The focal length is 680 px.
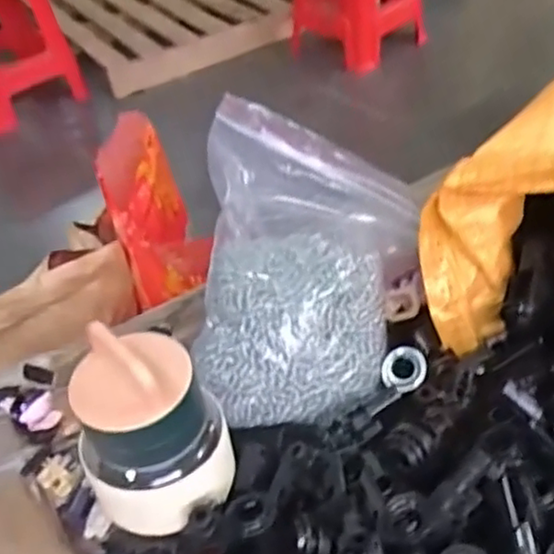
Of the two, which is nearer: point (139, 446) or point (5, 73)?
point (139, 446)

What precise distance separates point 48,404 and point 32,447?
2.9 centimetres

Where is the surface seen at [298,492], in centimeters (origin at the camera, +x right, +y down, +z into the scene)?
(1.2, 12.4, 37.6)

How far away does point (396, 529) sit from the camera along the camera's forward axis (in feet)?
0.99

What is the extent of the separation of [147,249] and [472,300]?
369mm

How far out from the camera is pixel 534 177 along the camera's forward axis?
36.3 centimetres

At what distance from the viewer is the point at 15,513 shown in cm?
39.7

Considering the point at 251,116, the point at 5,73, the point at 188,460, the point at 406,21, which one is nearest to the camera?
the point at 188,460

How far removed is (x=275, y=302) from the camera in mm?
390

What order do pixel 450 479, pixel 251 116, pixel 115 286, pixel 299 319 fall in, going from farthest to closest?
pixel 115 286, pixel 251 116, pixel 299 319, pixel 450 479

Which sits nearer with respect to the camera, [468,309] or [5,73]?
[468,309]

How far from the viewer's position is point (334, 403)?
0.40 metres

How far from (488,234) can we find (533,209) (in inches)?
1.81

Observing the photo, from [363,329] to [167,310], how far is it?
0.527ft

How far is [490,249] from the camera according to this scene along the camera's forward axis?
1.291ft

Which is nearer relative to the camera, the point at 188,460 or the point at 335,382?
the point at 188,460

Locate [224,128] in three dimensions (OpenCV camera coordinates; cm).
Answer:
(-3.2, -9.3, 44.2)

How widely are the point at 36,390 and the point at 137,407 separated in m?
0.17

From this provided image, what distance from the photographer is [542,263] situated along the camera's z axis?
0.39m

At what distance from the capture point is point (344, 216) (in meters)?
0.46

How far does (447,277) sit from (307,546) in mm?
189

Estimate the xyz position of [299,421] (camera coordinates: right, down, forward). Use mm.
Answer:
(14, 88, 405)

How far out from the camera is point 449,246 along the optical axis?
41.2cm
